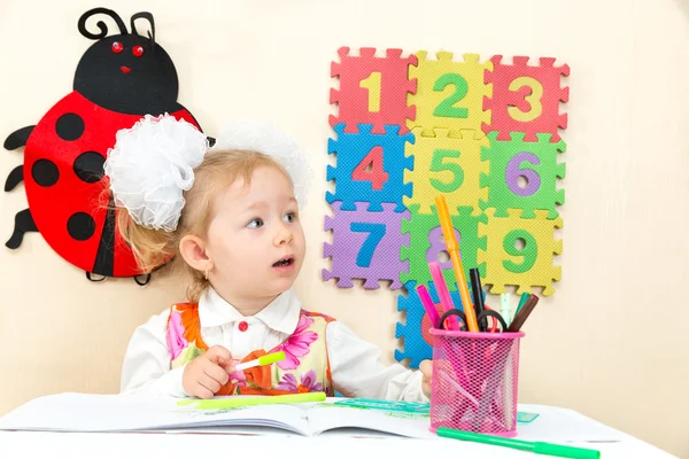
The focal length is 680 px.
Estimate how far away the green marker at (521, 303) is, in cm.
82.1
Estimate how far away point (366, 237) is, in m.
1.200
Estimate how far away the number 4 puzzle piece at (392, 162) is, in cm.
120.6
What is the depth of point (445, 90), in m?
1.224
